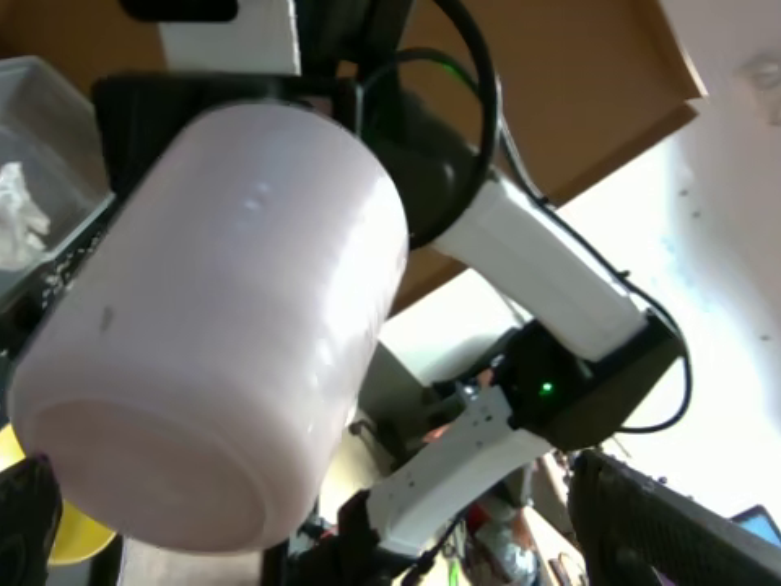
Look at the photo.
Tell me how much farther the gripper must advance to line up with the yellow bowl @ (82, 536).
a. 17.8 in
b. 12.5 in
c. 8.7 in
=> c.
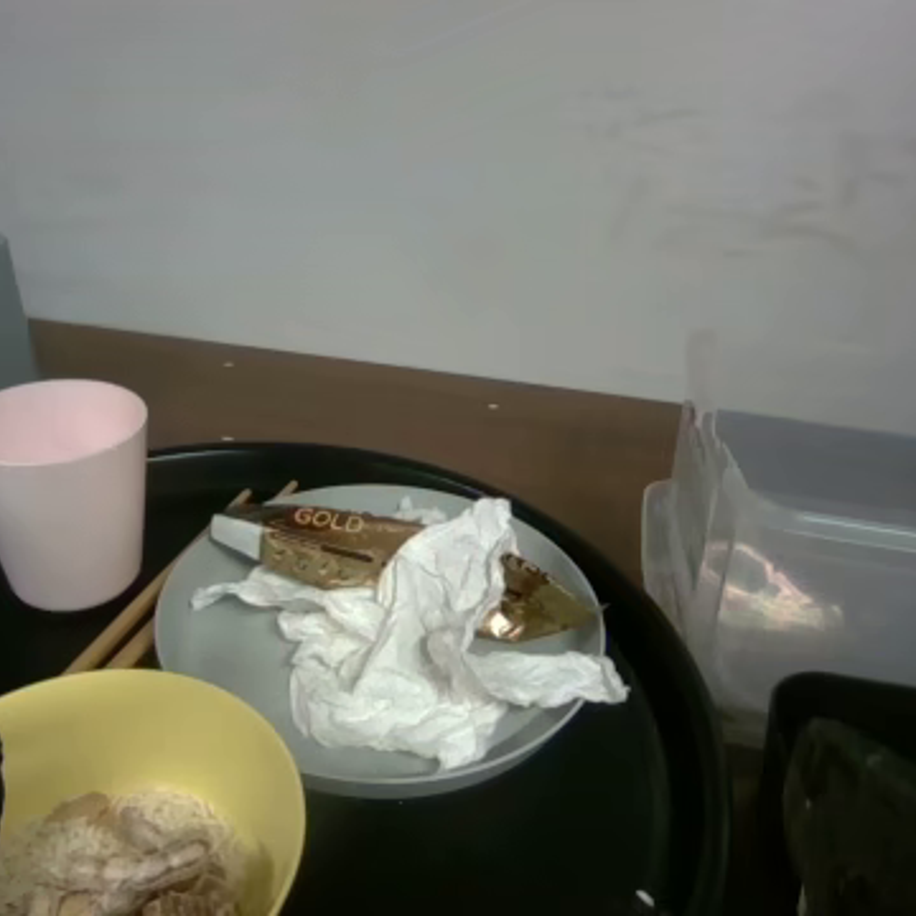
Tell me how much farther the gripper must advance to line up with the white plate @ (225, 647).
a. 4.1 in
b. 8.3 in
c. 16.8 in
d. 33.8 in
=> b.
